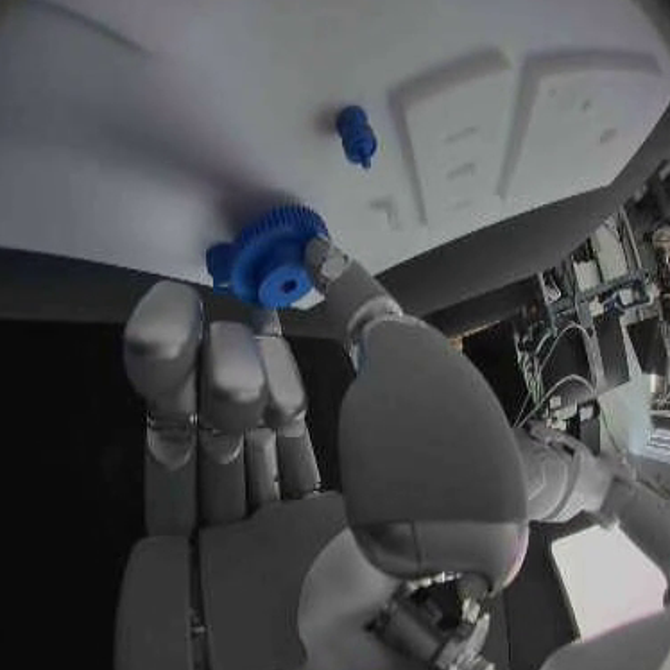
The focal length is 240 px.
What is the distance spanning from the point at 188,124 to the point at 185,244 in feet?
0.229

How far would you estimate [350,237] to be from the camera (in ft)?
0.580

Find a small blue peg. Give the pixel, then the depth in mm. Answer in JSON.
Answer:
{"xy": [357, 133], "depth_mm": 81}

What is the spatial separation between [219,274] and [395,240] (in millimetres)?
142

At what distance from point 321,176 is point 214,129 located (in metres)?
0.057

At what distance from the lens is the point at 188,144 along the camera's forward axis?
0.239 ft

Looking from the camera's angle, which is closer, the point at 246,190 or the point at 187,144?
the point at 187,144

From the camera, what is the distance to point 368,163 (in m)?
0.086

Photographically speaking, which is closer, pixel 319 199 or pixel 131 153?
pixel 131 153

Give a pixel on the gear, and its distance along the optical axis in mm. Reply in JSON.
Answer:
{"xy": [269, 258], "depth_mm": 124}

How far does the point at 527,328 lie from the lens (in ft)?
3.682

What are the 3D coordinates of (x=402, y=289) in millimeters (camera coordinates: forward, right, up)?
(358, 102, 56)

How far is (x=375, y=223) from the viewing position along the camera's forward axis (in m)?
0.168

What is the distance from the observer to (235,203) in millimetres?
112

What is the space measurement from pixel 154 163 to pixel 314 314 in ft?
0.980

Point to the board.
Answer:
(221,90)

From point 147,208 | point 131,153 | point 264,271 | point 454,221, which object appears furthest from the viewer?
point 454,221

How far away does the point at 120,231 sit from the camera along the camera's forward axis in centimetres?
9.1

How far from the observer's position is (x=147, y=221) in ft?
0.311

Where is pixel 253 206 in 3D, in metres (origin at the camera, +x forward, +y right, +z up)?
(0.119, -0.043, 0.056)
